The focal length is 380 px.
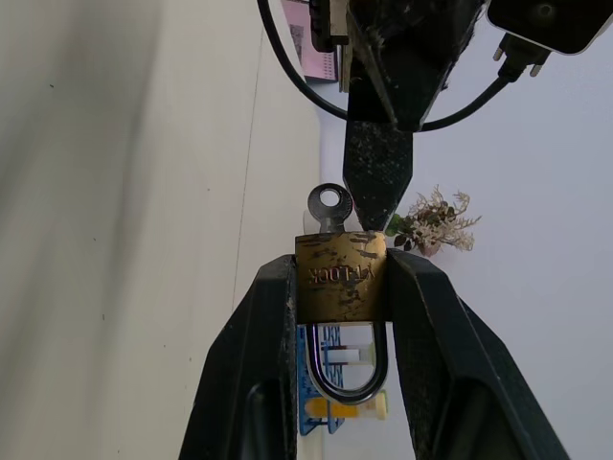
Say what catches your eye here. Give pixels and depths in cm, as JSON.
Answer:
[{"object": "brass padlock", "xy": [340, 280], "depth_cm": 9.2}, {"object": "key", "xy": [329, 209], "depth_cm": 10.8}]

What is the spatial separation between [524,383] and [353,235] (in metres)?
0.049

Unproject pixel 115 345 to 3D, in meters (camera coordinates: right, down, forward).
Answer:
(-0.105, 0.067, 0.210)

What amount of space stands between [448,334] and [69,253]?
0.604 ft

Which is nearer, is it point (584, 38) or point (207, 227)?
point (584, 38)

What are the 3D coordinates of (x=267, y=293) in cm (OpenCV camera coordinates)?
(-0.7, 1.4, 7.7)

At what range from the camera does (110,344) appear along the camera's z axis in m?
0.206

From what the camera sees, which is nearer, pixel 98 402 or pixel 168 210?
pixel 98 402

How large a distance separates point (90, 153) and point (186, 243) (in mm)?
106

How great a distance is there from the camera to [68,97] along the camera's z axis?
0.630 ft

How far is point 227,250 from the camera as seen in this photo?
37.0 cm

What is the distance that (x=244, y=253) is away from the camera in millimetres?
413

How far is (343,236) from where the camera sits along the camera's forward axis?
0.315 feet

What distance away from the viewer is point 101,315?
201 mm

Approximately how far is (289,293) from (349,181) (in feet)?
0.173

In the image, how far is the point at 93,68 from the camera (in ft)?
0.695

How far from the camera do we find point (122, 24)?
23.9 cm

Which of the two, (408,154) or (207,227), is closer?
(408,154)
